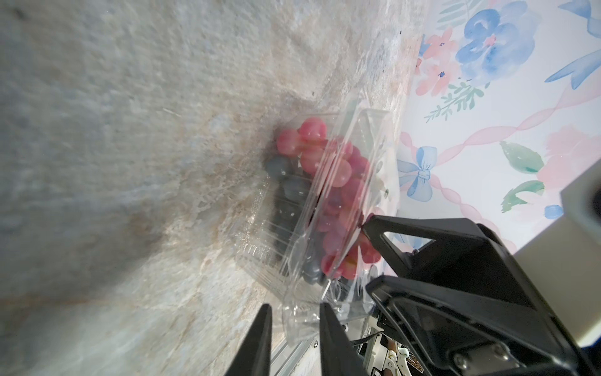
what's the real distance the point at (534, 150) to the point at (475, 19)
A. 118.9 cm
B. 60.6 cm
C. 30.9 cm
C
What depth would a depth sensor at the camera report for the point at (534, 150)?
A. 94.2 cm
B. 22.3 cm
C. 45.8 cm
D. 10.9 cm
C
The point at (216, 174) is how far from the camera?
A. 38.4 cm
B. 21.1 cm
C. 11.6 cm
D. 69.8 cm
C
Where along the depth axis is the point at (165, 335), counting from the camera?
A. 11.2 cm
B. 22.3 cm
A
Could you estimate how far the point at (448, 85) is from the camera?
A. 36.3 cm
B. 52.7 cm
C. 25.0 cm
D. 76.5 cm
B
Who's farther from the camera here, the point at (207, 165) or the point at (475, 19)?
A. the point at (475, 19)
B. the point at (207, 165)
A
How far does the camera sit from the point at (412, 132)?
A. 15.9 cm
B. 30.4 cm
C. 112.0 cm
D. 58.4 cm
D
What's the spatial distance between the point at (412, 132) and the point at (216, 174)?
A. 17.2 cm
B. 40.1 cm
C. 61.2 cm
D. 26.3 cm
C
